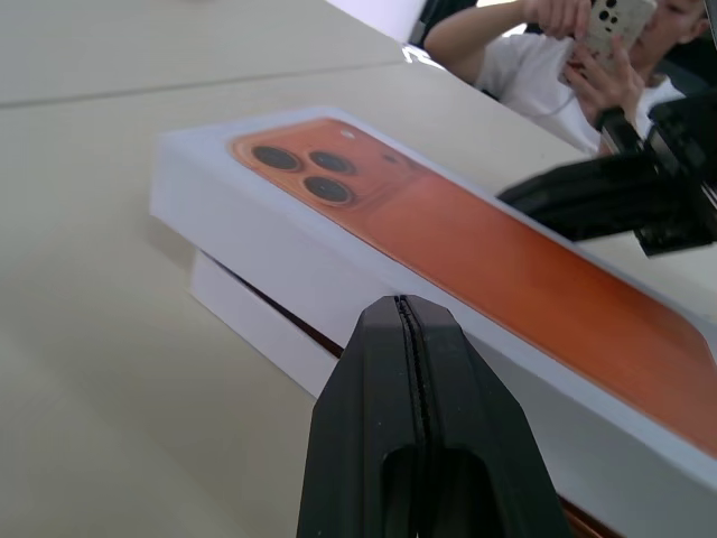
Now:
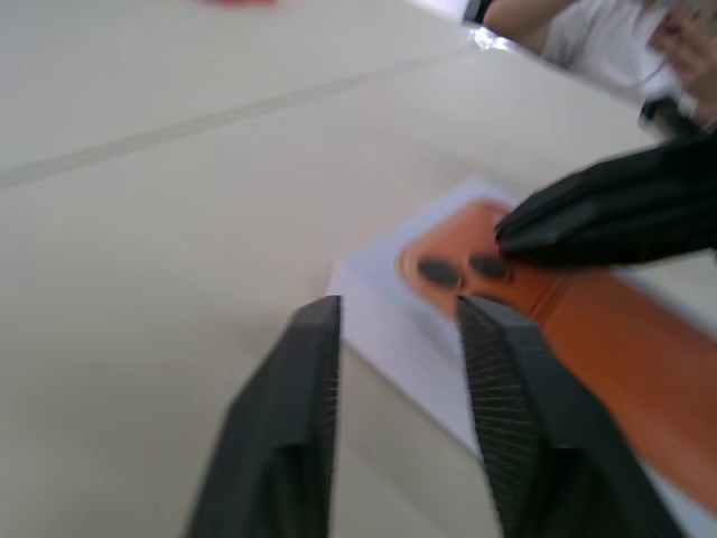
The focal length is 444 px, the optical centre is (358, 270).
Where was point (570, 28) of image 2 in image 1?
[503, 61]
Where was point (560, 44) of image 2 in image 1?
[494, 75]
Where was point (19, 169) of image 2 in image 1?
out of view
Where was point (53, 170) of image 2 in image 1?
out of view
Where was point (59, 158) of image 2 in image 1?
out of view
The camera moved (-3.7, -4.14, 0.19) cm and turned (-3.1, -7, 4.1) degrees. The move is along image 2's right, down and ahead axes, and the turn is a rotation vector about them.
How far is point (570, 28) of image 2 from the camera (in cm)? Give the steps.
Match in image 1: (503, 61)
Lens distortion: small
With the camera's turn undone = (503, 61) rotated by (3.1, 7, -4.1) degrees = (553, 7)
Parallax in y = 7 − 28 = -21 px
Pixels from centre = 7 − 270 = -263 px
Depth = (focal length × move down − pixels from centre × move ahead) / parallax = (444 × (-4.14) − (-263) × 0.19) / (-21) = (-1838.16 − (-49.97)) / (-21) = -1788.19 / (-21) = 85.2 cm
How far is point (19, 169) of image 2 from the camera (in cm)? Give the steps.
Match in image 1: out of view, so can't triangulate
Estimated depth ≈ 16.7 cm
